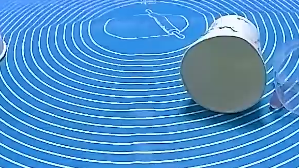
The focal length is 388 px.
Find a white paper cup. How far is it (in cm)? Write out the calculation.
Position in the image: (225, 64)
Edges: (180, 74), (262, 57)
Size in pixels = sqrt((262 - 180)^2 + (74 - 57)^2) = 84 px
Actual size: about 6.6 cm
Depth = focal length * actual size / size in pixels = 388 * 6.6 / 84 = 30.5 cm
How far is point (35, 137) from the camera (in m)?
0.303
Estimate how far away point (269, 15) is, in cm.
45.0
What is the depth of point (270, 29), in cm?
42.8
